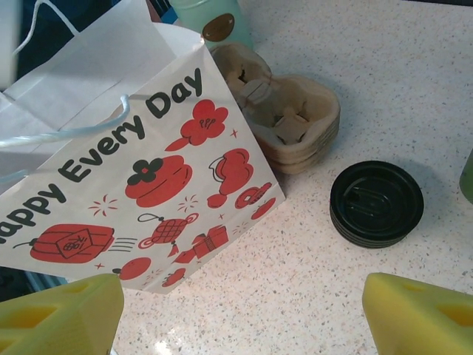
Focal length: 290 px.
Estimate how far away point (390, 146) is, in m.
0.379
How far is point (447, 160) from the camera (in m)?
0.347
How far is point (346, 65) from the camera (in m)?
0.464
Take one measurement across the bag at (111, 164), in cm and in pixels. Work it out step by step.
True size ≈ 27.7 cm
Edges: (36, 68), (194, 269)
Size in pixels = √((194 - 36)² + (269 - 68)²) = 256 px
